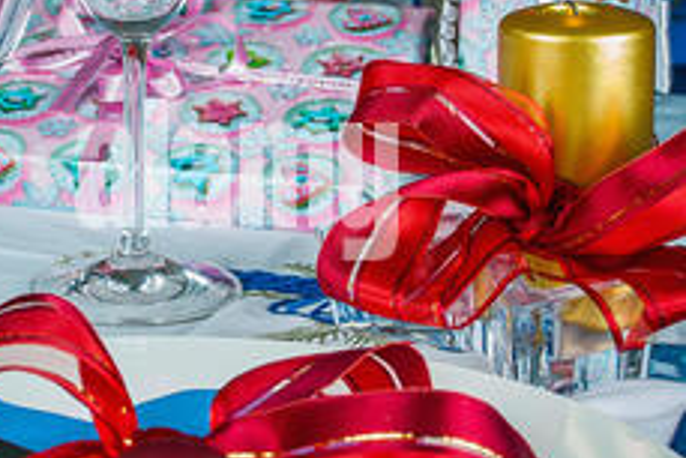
Query: Give me the depth of the gold pillar candle. Use a full sentence.
Result: The range from the camera to the gold pillar candle is 77.0 cm.
Query: please estimate depth for the red ribbon loop @ (x=265, y=420)
Use a full sentence.
Result: The camera sees the red ribbon loop @ (x=265, y=420) at a depth of 64.5 cm.
Query: How far into the scene is the surface at (x=274, y=229), counting from the camera? Use a full sentence.
Result: From where the picture was taken, the surface at (x=274, y=229) is about 96.3 cm away.
Query: In the actual world, the surface at (x=274, y=229) is how far from the gold pillar candle @ (x=585, y=79)? Use a full sentence.
Result: The actual distance between the surface at (x=274, y=229) and the gold pillar candle @ (x=585, y=79) is close to 21.8 cm.
Query: Please estimate how far the surface at (x=549, y=157) lies from the wrapped gift box @ (x=202, y=118). Use a full sentence.
Result: The actual distance between the surface at (x=549, y=157) and the wrapped gift box @ (x=202, y=118) is close to 26.5 cm.
Query: What's the distance from my viewpoint to the wrapped gift box @ (x=202, y=118)? Use a full sentence.
Result: The depth of the wrapped gift box @ (x=202, y=118) is 99.7 cm.
Query: How far does the surface at (x=289, y=172) lie from the point of view of this shot? Use a full sentence.
Result: The z-distance from the camera to the surface at (x=289, y=172) is 95.5 cm.
